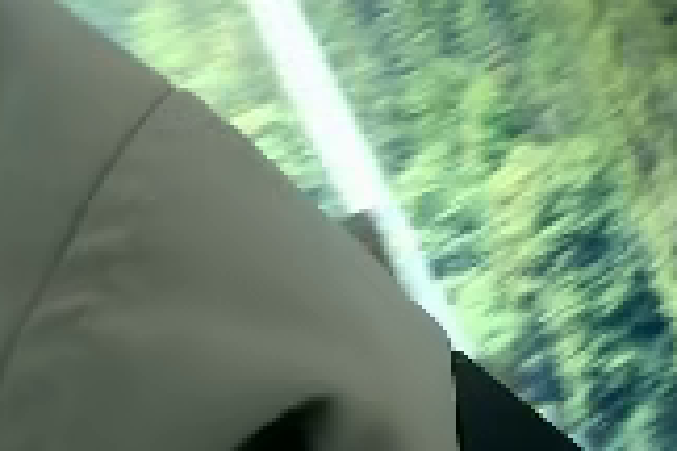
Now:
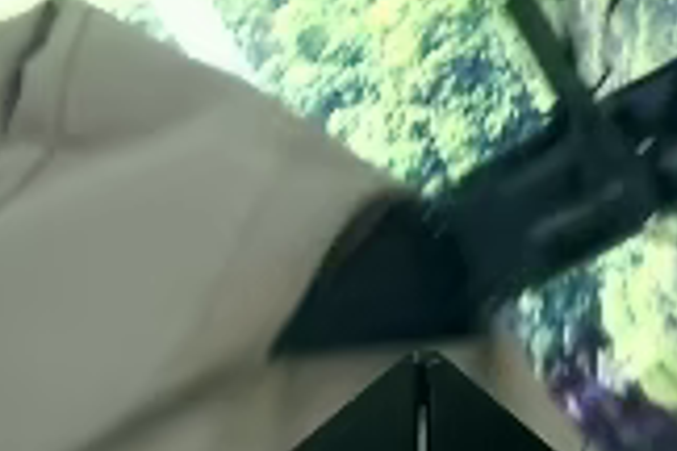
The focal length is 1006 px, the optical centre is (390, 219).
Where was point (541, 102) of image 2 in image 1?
[660, 284]
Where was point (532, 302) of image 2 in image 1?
out of view
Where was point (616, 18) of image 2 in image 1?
out of view
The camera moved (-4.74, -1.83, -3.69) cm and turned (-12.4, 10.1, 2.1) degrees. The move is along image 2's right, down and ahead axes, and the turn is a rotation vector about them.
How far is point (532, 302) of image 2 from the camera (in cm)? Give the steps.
Match in image 1: out of view, so can't triangulate
Depth by eye ≈ 57.7 cm
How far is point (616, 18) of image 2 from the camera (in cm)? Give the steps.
Match in image 1: out of view, so can't triangulate
Depth by eye ≈ 75.4 cm
